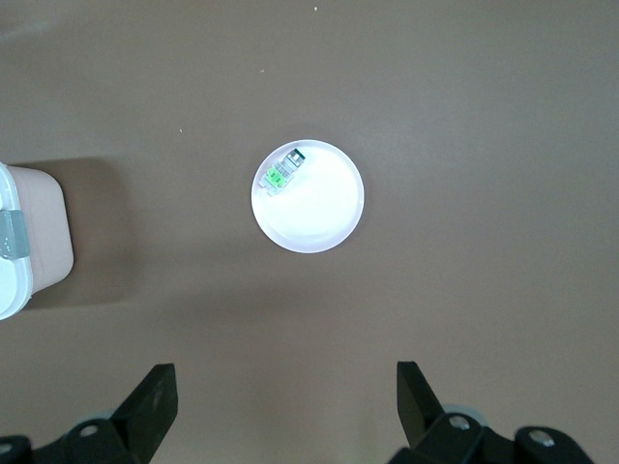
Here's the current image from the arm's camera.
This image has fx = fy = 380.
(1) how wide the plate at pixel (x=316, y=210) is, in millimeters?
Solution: 184 mm
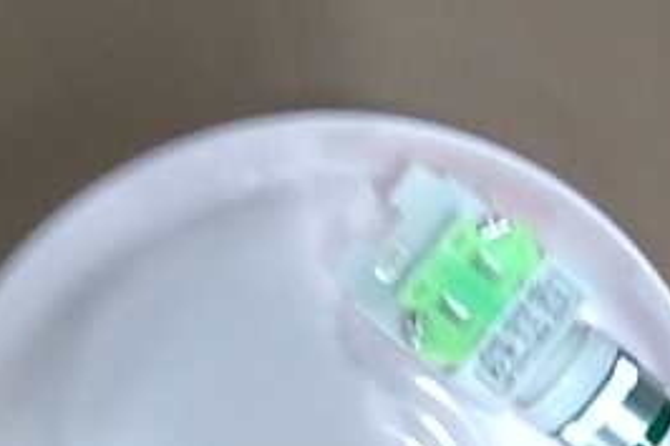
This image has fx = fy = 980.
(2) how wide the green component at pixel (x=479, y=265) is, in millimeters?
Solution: 21 mm
